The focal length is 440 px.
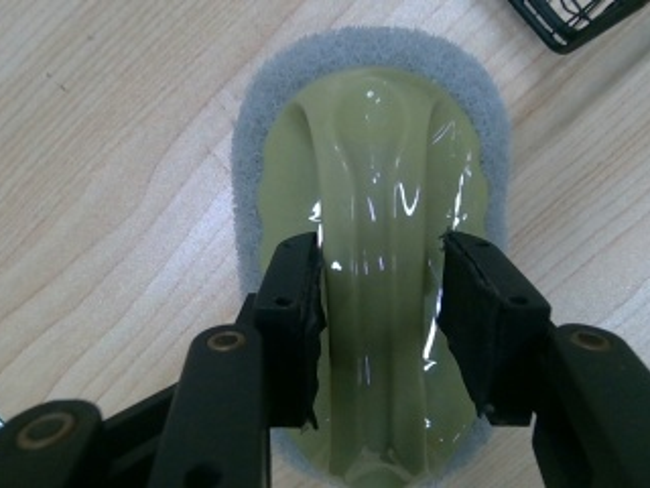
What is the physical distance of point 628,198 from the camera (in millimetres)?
136

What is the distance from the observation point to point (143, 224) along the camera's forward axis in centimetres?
15.1

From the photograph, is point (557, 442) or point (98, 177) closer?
point (557, 442)

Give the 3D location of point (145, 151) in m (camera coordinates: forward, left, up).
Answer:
(0.148, 0.060, 0.031)

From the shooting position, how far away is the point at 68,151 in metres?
0.15

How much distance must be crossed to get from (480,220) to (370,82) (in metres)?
0.04

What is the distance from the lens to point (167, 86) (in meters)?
0.14

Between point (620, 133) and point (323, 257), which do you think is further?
point (620, 133)

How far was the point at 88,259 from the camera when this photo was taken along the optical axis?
6.07 inches

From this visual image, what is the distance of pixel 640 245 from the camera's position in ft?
0.45

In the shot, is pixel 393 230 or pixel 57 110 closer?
pixel 393 230

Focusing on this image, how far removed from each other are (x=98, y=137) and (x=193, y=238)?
0.05 metres

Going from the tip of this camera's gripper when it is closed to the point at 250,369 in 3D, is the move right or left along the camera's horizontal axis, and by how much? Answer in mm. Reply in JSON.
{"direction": "left", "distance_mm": 24}

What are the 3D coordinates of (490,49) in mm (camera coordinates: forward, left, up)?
(136, -52, 61)

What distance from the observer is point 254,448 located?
5.1 centimetres

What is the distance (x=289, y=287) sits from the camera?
8.0 centimetres

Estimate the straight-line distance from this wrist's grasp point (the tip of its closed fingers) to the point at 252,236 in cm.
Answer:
5.3

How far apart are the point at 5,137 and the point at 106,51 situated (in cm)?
4.6

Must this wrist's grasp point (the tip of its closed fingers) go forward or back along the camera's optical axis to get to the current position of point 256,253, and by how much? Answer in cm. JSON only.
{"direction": "forward", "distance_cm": 3.7}

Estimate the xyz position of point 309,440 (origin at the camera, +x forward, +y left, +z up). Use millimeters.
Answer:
(106, 4, -47)

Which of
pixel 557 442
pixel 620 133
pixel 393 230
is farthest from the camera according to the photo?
pixel 620 133

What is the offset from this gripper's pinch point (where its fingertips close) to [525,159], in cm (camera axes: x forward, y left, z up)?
(2.5, -5.1, 3.4)

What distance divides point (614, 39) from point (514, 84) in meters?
0.03

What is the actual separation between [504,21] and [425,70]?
0.03 metres

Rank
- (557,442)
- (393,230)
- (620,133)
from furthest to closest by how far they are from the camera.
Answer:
(620,133) > (393,230) > (557,442)

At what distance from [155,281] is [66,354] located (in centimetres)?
4.4

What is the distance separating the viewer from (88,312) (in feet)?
0.51
